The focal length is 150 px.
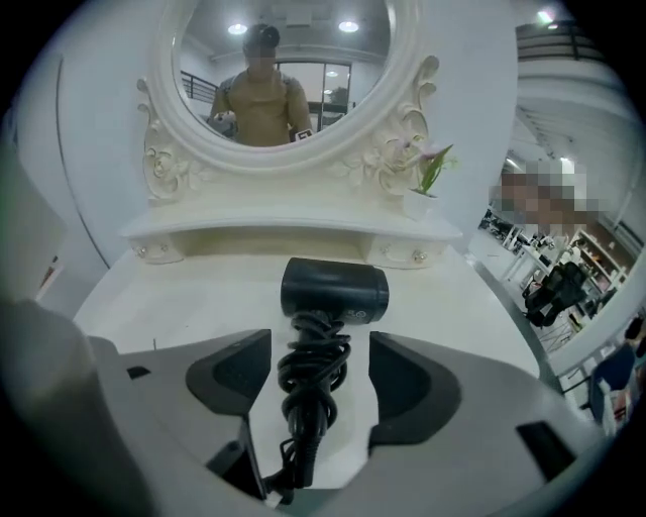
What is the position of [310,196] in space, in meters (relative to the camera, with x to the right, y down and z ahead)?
(-0.025, -0.123, 0.297)

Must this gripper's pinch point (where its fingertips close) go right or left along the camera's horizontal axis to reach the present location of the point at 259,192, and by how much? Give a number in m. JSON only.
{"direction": "left", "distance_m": 0.122}

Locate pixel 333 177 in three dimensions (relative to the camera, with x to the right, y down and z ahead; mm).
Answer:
(21, -154, 275)

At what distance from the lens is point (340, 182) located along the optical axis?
28.1 cm

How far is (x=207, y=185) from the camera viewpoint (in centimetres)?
26.5

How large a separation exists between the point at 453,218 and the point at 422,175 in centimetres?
18.6

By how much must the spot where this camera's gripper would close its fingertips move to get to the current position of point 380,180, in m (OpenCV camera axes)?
(0.122, -0.206, 0.169)

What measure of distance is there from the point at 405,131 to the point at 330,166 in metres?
0.157

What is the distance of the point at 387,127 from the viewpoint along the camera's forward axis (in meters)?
0.214

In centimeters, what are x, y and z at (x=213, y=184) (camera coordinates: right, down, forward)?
(-23.2, -15.4, 26.5)

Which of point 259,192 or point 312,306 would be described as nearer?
point 312,306

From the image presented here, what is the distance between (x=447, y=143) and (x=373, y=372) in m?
0.408

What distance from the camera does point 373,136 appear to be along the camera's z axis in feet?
0.746

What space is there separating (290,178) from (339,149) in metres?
0.109

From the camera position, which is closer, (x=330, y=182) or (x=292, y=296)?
(x=292, y=296)

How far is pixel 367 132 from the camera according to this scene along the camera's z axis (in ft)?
0.748

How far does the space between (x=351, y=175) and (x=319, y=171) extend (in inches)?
2.48

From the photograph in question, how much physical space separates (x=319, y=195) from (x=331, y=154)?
8.2cm

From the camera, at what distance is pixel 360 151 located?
0.804 ft

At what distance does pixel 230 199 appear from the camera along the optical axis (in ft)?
0.928

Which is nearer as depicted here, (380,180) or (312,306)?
(312,306)

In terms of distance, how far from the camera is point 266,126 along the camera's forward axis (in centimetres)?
25.5

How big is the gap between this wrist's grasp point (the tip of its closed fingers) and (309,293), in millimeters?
46

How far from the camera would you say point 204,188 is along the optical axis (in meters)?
0.266
